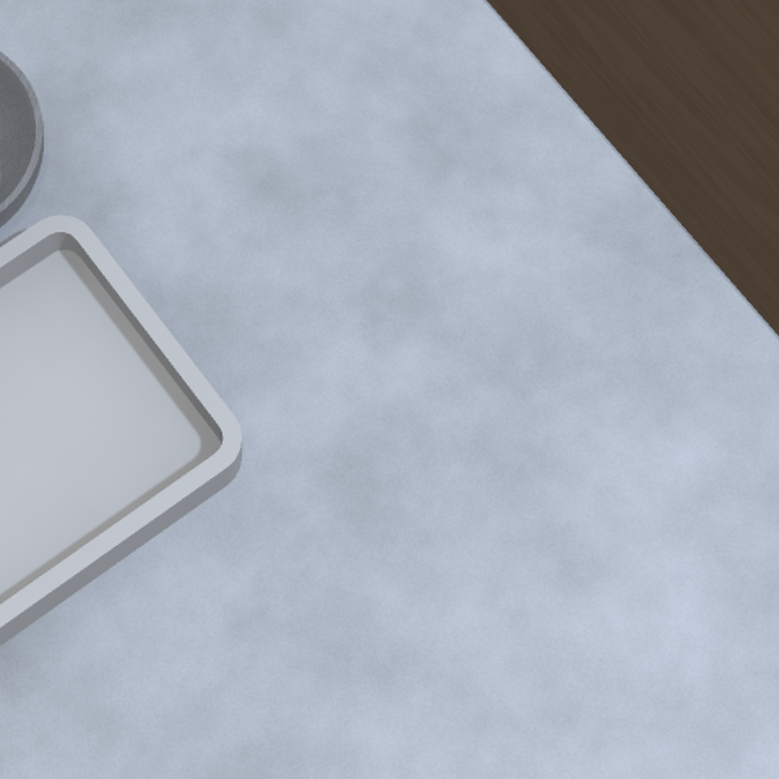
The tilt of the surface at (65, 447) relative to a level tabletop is 0°.
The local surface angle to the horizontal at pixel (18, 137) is 52°.
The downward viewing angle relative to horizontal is 71°.
